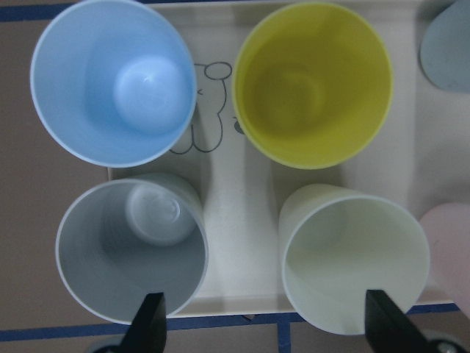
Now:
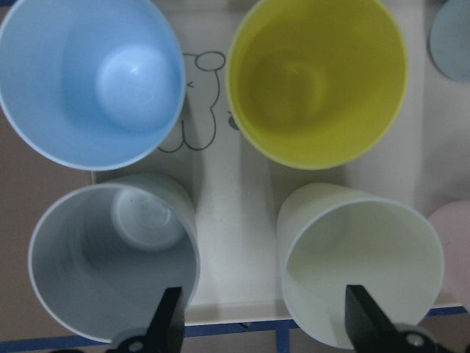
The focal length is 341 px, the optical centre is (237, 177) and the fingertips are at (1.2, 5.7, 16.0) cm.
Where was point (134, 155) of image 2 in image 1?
[147, 156]
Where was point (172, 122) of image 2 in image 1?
[184, 126]
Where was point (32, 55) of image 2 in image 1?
[62, 65]
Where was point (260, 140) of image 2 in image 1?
[263, 142]
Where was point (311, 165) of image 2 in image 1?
[309, 164]
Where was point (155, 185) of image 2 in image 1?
[166, 184]
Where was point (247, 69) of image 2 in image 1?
[252, 78]
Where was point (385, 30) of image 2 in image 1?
[373, 46]
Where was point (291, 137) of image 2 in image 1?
[292, 141]
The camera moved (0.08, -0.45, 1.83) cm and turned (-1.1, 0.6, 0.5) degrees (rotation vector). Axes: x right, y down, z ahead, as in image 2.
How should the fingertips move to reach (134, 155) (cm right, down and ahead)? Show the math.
In image 1: (147, 156)
Lens distortion: small
With the camera's turn undone = (147, 156) rotated by (1.1, -0.6, -0.5) degrees = (143, 150)
Disparity in x = 143 - 134 = 9 px, too small to triangulate
Depth by eye ~ 14.9 cm
Right of the camera = (x - centre x) * depth / focal length = (134 - 237) * 14.9 / 341 = -4.5 cm
Down from the camera = (y - centre y) * depth / focal length = (155 - 177) * 14.9 / 341 = -1.0 cm
From the fingertips = (right, down, depth) - fingertips = (-4.5, -1.0, 14.9) - (1.2, 5.7, 16.0) = (-5.7, -6.7, -1.1) cm
Between the fingers? no
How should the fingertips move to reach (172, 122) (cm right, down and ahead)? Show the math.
In image 1: (184, 126)
Lens distortion: small, but the parallax is too slight for a reliable depth
Depth by eye ~ 14.1 cm
Right of the camera = (x - centre x) * depth / focal length = (172 - 237) * 14.1 / 341 = -2.7 cm
Down from the camera = (y - centre y) * depth / focal length = (122 - 177) * 14.1 / 341 = -2.3 cm
From the fingertips = (right, down, depth) - fingertips = (-2.7, -2.3, 14.1) - (1.2, 5.7, 16.0) = (-3.9, -8.0, -1.9) cm
Between the fingers? no
